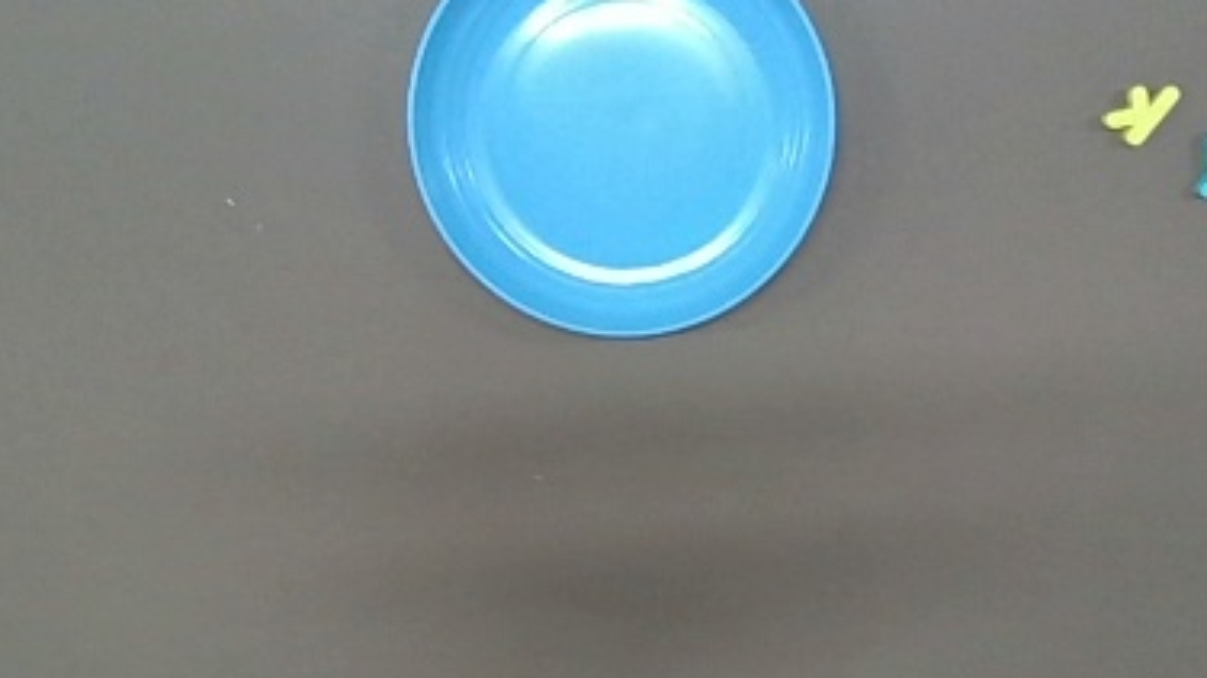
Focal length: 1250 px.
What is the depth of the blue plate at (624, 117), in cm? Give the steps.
Actual span ≈ 19.8 cm
Opposite edges: (409, 120), (836, 120)
Span in the image = 836 − 409 = 427 px
Distance = focal length × actual span ÷ span in the image = 1250 × 19.8 ÷ 427 = 58.0 cm
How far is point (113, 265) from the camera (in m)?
0.611
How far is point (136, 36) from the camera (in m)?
0.588
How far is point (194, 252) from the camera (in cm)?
61.0
